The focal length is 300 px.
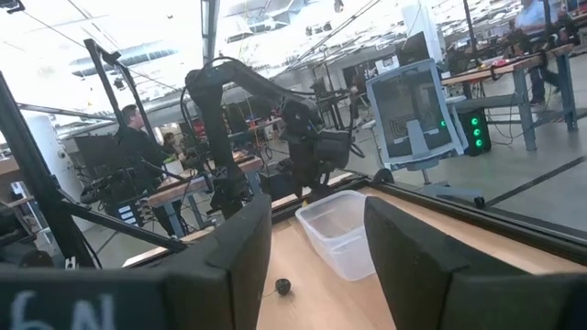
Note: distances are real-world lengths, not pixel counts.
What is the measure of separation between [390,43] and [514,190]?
11.236 feet

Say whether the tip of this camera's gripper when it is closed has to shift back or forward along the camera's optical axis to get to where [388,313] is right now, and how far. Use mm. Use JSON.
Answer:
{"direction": "forward", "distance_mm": 259}

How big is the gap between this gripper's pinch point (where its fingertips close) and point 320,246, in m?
0.378

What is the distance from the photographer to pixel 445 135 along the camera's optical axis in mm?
2189

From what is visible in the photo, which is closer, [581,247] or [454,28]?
[581,247]

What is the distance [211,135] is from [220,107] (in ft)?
0.230

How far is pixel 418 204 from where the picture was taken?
625 mm

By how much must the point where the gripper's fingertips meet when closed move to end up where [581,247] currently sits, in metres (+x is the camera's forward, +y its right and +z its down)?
(0.246, 0.340, 0.084)

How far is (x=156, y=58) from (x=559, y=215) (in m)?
5.195

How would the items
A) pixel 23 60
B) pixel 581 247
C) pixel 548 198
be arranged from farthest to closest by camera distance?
pixel 23 60, pixel 548 198, pixel 581 247

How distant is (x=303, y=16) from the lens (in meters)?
5.004

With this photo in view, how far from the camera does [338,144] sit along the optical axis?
2.049 ft

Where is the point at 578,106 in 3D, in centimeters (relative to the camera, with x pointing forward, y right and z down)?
(330.0, 321.7, -62.5)

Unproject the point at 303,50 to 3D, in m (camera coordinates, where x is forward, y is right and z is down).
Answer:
(5.122, 0.180, -1.934)

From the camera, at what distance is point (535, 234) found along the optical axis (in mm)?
400

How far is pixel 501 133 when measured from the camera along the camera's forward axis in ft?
11.358

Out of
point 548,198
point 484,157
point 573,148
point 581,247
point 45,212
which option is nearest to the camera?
point 581,247

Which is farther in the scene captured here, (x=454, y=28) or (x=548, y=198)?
(x=454, y=28)

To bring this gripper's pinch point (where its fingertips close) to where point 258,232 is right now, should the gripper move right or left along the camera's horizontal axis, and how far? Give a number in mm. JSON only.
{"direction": "left", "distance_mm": 20}

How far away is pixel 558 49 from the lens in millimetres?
2928

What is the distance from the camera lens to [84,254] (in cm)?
69.9

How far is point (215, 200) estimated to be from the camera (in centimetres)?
74.8

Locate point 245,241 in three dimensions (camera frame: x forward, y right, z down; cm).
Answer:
(7.0, -1.1, 1.9)

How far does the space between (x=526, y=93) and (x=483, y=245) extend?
3.342 metres

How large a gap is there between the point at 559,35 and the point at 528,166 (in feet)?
5.215

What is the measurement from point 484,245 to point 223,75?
586 millimetres

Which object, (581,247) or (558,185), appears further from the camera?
(558,185)
